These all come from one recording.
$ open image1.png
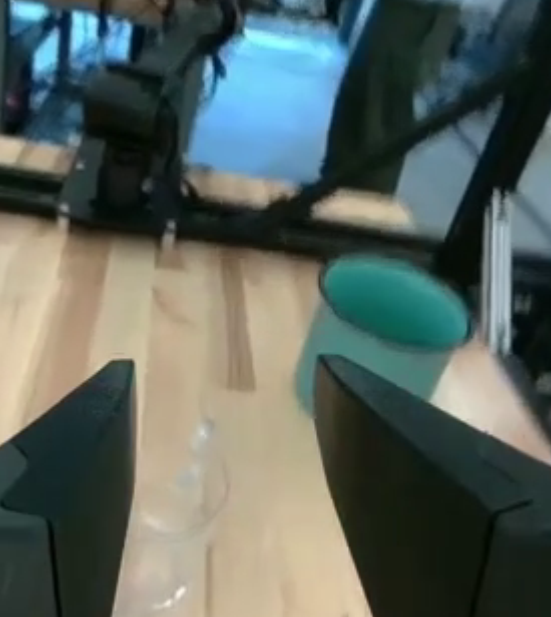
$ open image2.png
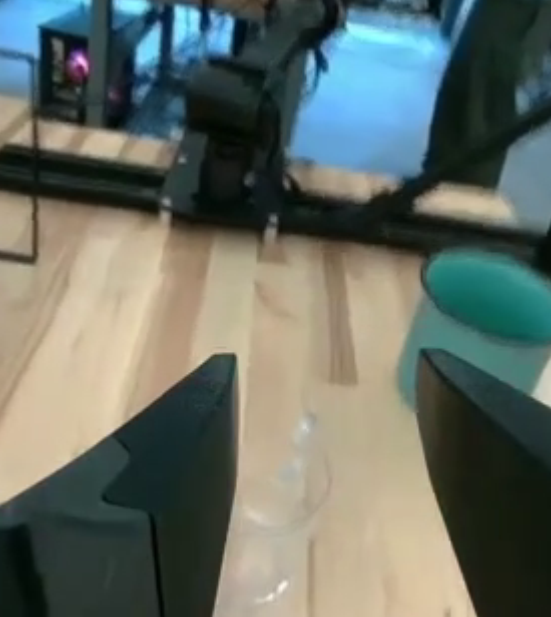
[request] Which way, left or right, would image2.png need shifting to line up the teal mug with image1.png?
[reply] left
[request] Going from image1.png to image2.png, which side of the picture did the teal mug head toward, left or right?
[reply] right
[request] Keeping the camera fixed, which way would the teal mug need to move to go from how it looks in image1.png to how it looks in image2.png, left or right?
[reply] right
